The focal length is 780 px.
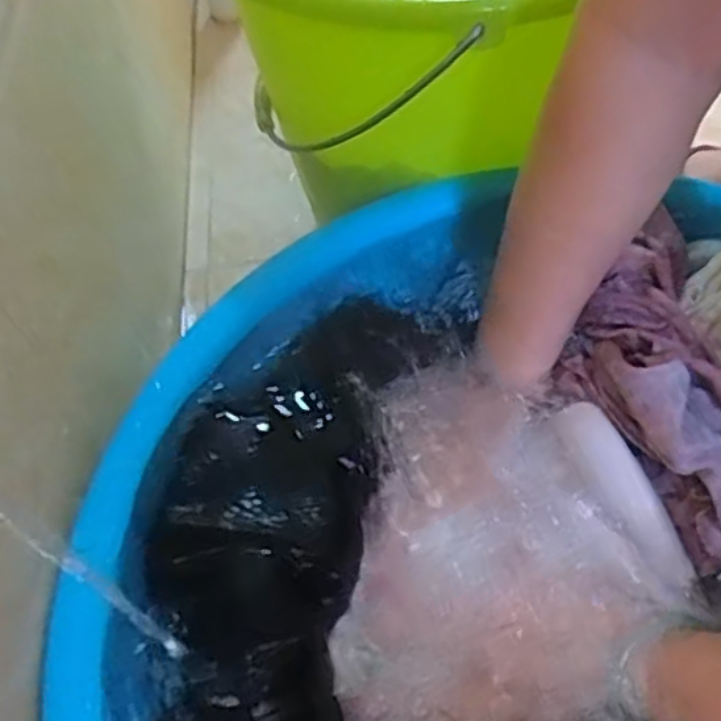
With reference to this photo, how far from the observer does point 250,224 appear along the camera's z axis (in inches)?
29.50

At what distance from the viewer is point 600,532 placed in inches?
14.90

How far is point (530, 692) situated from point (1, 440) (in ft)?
0.844

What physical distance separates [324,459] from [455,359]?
0.301ft

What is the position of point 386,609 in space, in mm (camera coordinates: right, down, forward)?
(15, 119, 388)

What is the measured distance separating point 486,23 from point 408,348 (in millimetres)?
182

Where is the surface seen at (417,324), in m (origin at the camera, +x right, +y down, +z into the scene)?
(0.035, -0.021, 0.460)

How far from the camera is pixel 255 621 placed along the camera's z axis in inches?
14.56

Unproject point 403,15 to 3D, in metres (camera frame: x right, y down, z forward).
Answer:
(0.023, -0.182, 0.405)

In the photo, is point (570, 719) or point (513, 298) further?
point (513, 298)

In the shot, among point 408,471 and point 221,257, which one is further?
point 221,257

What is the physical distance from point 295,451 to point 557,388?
0.146 meters

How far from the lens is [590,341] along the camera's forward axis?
42.6 cm

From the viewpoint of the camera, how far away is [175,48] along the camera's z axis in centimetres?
83.1

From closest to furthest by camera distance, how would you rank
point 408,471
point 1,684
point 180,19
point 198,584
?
point 1,684 → point 198,584 → point 408,471 → point 180,19

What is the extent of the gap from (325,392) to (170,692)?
15.8 cm

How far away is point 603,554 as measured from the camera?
37.4cm

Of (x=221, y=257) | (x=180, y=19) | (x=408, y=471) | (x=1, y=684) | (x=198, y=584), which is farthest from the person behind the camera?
(x=180, y=19)

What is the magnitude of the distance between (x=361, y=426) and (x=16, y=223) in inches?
7.78

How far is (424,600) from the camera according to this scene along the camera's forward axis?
1.257ft

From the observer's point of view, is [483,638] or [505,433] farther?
[505,433]

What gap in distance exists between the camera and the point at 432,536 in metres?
0.397

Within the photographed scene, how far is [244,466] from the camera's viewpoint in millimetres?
420
